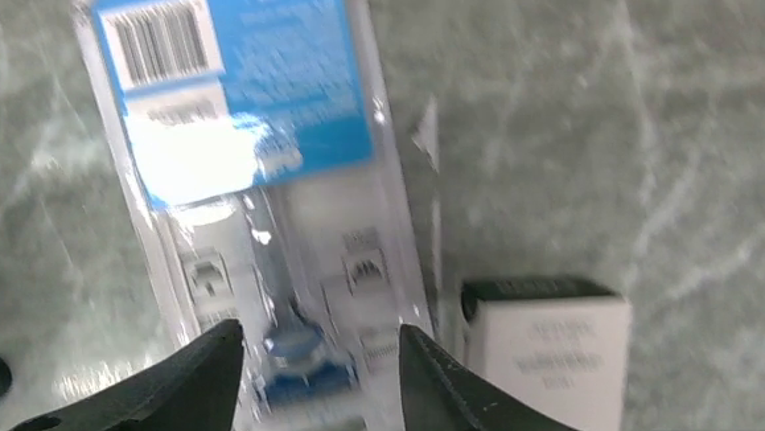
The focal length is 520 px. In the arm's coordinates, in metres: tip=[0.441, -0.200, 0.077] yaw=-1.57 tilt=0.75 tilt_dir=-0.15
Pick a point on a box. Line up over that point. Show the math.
Box: at (546, 339)
Going straight down, the gripper lands at: (307, 294)
Offset right in the image ≈ 0.085 m
Offset up in the image ≈ -0.011 m
Image right, in the arm's axes = (cos(yaw), sin(yaw)) = (cos(-1.57), sin(-1.57)) = (0.001, -1.000)
Image up, in the arm's axes = (-sin(yaw), cos(yaw)) = (1.000, 0.001)
Move = offset right × image right + offset up × image up = 0.085 × (0.001, -1.000) + (-0.011) × (1.000, 0.001) = (-0.011, -0.085) m
Goal = tip + move = (0.441, -0.200) + (-0.011, -0.085) = (0.430, -0.285) m
Length of the move = √((-0.011)² + (-0.085)²) = 0.086 m
Already lined up (within 0.02 m)? 0.086 ≥ 0.02, so no
